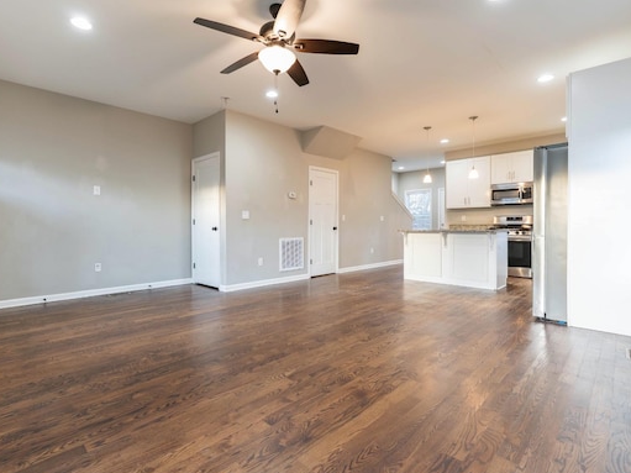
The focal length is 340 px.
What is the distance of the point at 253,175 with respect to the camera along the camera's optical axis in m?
5.53

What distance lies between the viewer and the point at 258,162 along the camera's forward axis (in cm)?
561

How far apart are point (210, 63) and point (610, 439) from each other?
4.32m

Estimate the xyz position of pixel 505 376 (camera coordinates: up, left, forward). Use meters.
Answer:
(-0.93, -1.26, 2.31)

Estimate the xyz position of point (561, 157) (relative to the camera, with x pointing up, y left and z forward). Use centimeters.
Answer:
(79, -247, 358)

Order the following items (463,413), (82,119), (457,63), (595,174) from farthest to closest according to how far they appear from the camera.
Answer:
(82,119), (457,63), (595,174), (463,413)

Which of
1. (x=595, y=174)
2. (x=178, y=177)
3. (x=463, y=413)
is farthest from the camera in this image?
(x=178, y=177)

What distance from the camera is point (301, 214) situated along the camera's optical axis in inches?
250

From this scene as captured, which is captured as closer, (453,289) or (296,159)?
(453,289)

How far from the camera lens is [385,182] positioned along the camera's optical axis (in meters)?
8.59

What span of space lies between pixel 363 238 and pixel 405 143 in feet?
7.40

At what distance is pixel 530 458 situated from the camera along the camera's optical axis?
4.90 ft

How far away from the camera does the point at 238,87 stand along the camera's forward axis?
4.32 m

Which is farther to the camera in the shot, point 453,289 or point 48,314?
point 453,289

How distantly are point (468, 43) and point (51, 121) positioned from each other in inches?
200

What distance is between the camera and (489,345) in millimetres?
2894

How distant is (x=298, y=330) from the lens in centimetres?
326

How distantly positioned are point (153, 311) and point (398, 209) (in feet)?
21.9

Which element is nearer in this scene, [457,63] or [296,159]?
[457,63]

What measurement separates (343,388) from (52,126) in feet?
16.1

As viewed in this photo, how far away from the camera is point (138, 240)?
17.0 ft

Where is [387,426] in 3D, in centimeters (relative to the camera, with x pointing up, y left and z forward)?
(-95, -35, 171)

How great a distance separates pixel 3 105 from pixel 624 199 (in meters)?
6.65
